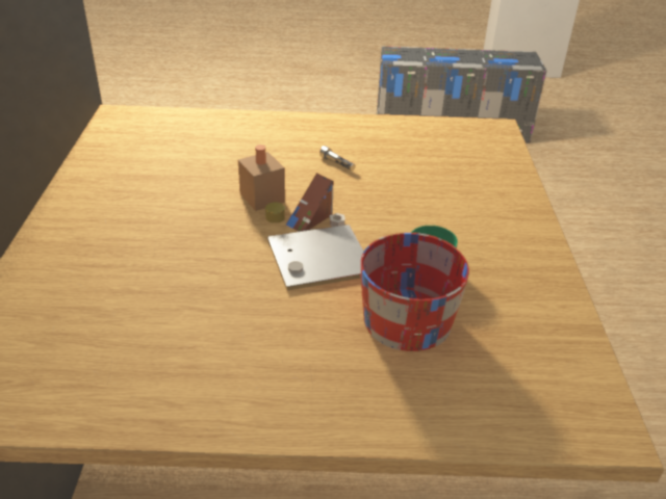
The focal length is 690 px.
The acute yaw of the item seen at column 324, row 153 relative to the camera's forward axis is 45 degrees.
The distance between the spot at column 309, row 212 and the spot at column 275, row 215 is 6.1 centimeters.
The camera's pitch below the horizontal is 37 degrees.
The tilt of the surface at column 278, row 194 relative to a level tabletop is 90 degrees.
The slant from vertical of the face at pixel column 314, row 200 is 47 degrees.
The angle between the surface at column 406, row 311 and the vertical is 5 degrees.
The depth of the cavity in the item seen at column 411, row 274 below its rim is 10.1 centimeters.
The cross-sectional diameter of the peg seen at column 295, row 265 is 2.5 centimeters.
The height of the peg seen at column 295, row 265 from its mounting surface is 0.7 centimeters.
